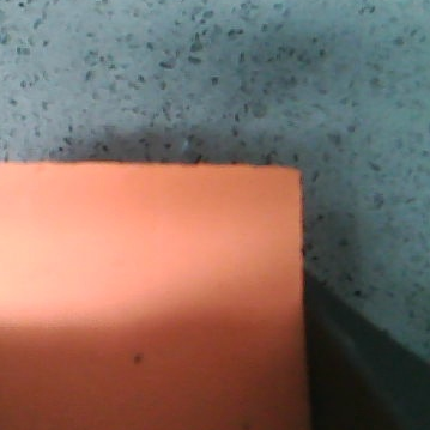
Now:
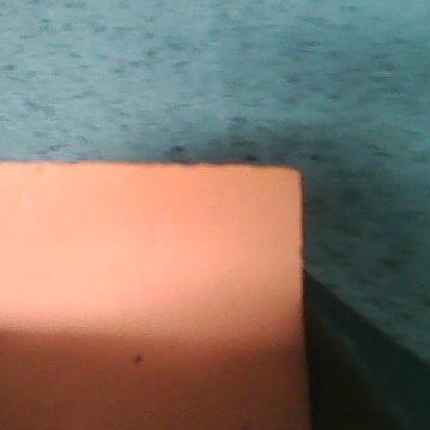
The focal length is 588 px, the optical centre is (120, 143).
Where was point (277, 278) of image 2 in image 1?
moved
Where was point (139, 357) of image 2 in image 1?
moved
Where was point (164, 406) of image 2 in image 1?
moved
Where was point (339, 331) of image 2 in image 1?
on the gripper
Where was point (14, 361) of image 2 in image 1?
on the gripper
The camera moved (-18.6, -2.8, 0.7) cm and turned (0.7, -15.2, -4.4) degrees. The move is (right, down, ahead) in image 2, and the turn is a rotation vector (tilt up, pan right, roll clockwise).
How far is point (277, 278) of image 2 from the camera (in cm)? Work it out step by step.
In image 1: it moved, so can't triangulate
Depth by eye ≈ 9.0 cm
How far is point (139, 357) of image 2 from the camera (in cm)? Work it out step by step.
In image 1: it moved, so can't triangulate
Depth by eye ≈ 8.5 cm
